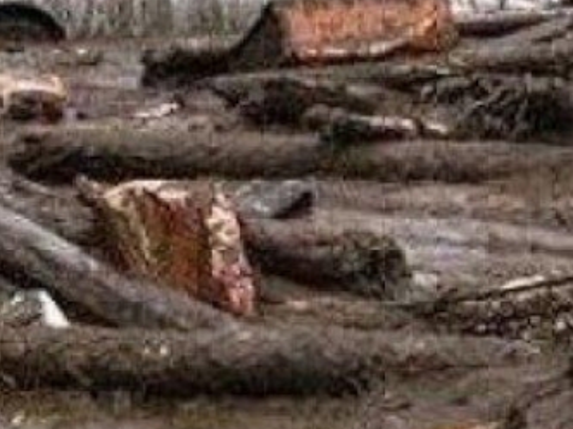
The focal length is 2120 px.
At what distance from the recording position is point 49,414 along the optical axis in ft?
21.5

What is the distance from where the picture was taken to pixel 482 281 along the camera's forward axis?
7.89 m

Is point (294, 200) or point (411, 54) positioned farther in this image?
point (411, 54)

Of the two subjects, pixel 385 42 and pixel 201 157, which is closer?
pixel 201 157

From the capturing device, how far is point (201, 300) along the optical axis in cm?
733

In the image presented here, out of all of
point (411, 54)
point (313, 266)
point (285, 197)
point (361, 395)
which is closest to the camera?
point (361, 395)

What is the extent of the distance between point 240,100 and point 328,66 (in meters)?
0.82

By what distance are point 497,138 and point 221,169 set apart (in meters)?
1.40

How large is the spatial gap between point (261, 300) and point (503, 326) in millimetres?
968

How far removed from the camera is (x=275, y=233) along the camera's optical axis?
794 cm

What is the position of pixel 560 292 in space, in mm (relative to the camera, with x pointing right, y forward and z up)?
(912, 7090, -258)

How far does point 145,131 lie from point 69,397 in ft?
12.2

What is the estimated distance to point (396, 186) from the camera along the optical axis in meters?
9.97

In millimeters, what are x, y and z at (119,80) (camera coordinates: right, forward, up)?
(-1053, 13346, 851)

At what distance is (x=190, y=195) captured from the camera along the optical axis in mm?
7611

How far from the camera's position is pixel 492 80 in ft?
35.2

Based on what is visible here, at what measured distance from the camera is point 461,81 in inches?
431

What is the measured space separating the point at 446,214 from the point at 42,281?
2.48 meters

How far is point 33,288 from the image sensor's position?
7597 millimetres

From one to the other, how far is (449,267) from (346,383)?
6.70ft

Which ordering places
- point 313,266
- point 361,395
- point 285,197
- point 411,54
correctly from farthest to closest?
point 411,54
point 285,197
point 313,266
point 361,395

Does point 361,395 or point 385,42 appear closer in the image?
point 361,395

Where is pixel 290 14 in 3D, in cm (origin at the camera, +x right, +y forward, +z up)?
(2, 1184, 112)
